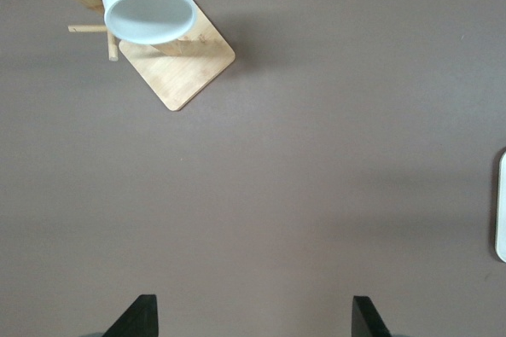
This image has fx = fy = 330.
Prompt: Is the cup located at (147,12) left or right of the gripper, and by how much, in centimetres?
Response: 12.7 cm to the left, approximately.

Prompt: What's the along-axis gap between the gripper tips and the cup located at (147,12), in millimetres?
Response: Roughly 206 mm.

